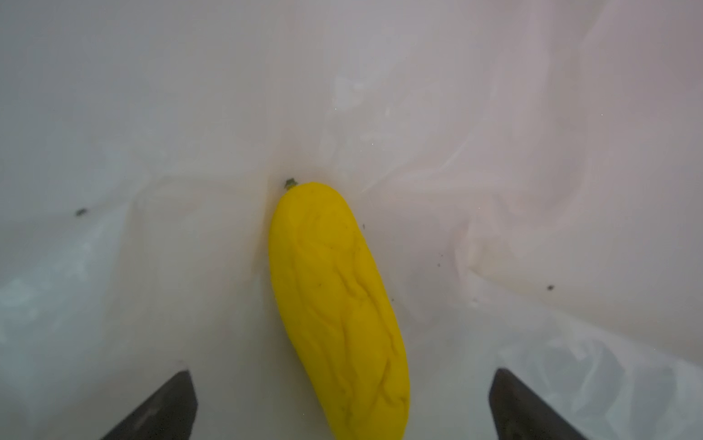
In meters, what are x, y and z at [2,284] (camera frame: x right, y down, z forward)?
(-0.125, 0.022, 0.105)

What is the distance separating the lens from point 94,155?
12.5 centimetres

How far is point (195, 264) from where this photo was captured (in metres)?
0.14

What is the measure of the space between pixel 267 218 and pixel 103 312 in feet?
0.25

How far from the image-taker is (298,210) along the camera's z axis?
0.449ft

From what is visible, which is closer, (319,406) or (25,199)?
(25,199)

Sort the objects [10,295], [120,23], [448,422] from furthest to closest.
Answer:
1. [448,422]
2. [120,23]
3. [10,295]

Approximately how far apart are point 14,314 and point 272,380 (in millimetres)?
100

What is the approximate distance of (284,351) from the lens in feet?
0.50

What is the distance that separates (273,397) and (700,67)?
550 millimetres

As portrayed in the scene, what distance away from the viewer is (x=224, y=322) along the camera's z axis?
0.457 ft

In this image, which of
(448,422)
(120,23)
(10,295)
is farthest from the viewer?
(448,422)

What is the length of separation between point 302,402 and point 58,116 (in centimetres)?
16.0

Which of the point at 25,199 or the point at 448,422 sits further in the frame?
the point at 448,422

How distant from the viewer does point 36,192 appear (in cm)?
11.4

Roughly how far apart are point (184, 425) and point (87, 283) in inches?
2.75

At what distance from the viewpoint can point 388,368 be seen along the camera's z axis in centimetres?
13.2

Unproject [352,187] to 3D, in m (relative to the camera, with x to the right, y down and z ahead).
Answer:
(0.000, -0.019, 0.192)

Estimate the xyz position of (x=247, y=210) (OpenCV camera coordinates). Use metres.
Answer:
(-0.053, -0.005, 0.155)

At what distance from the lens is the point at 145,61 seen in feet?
0.47

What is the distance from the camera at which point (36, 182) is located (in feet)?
0.37

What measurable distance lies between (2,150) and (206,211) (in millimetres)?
74

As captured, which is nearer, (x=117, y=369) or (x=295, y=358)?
(x=117, y=369)
